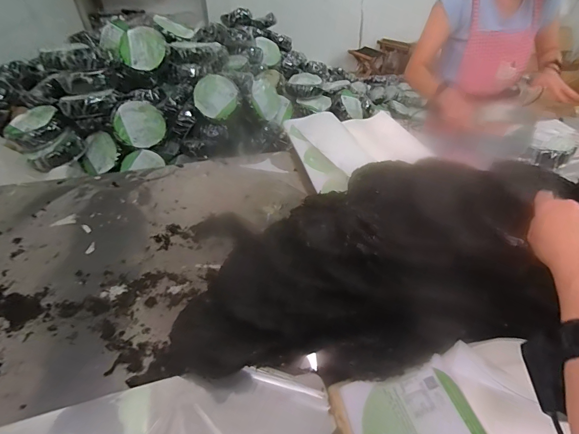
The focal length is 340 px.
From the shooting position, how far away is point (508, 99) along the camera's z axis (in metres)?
1.060

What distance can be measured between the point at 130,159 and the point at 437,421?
1.206m

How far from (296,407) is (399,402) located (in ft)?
0.506

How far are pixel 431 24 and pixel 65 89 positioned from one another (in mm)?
1172

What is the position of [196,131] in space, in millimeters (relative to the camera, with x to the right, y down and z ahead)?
(-340, -322, 1347)

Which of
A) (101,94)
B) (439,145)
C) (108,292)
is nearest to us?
(108,292)

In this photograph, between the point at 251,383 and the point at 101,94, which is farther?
the point at 101,94

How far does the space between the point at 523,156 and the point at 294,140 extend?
2.071 feet

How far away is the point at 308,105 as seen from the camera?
1.479m

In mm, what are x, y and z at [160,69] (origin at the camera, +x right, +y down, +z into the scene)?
(-475, -555, 1360)

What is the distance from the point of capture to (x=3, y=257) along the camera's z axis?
72.4cm

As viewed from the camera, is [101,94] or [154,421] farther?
[101,94]

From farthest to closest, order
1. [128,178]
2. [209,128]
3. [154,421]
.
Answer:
1. [209,128]
2. [128,178]
3. [154,421]

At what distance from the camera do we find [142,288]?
63.7 centimetres

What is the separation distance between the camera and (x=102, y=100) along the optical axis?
1170 millimetres

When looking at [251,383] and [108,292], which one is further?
[108,292]

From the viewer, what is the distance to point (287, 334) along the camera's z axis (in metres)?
0.495

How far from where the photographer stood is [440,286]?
44.7cm

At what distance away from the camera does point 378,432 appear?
413 mm

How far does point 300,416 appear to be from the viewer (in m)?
0.492

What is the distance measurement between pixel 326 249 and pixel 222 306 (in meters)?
0.189

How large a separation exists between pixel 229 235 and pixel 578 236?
0.583 meters

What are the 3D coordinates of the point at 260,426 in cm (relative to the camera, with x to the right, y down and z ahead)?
(-3.7, 28.9, 48.2)
